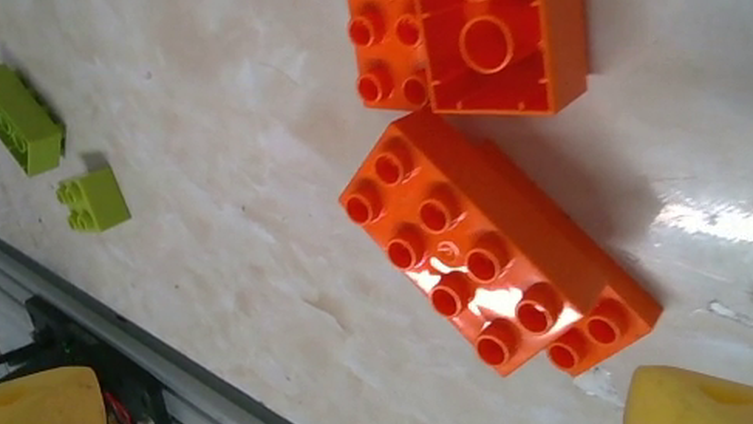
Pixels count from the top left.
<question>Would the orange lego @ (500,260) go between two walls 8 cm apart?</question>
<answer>Yep.</answer>
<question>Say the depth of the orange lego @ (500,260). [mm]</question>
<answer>139 mm.</answer>
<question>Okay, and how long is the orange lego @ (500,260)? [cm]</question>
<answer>8.3 cm.</answer>
